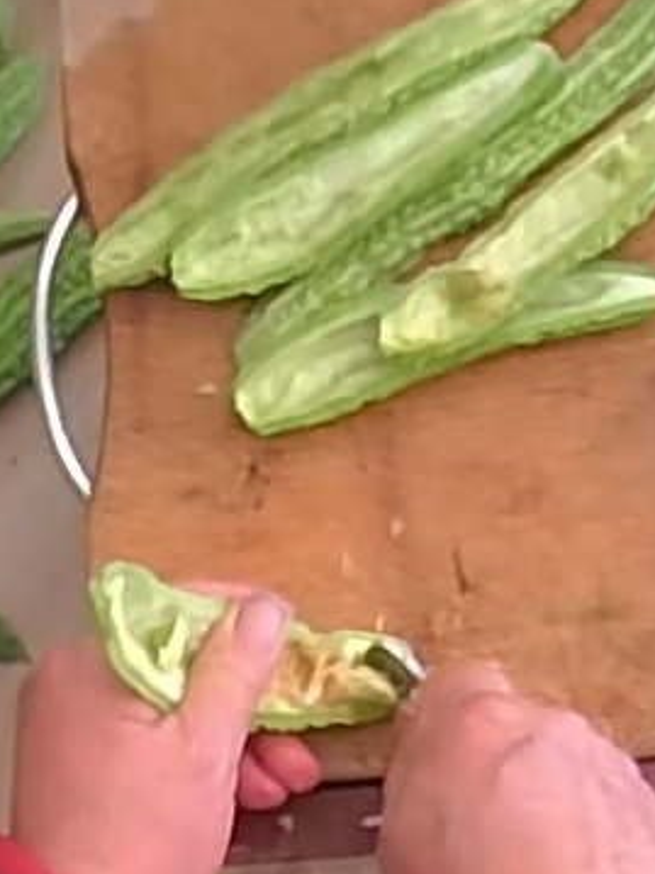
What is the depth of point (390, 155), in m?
0.470
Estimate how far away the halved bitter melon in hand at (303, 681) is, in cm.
39.8
